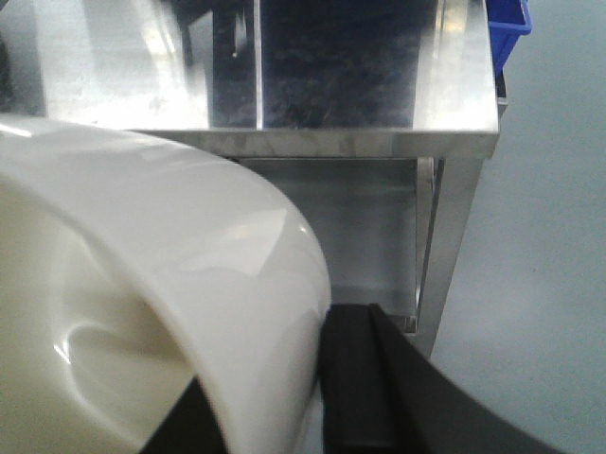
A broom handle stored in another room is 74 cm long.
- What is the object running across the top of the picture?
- It is a shiny metal table or bench.
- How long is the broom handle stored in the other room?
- 74 cm
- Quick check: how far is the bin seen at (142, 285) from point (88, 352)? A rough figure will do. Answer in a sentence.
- The Euclidean distance from the bin seen at (142, 285) to point (88, 352) measures 4 in.
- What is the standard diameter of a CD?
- 12 cm
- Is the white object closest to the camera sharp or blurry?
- Somewhat blurry
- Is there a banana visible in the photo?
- No, there is no banana visible.
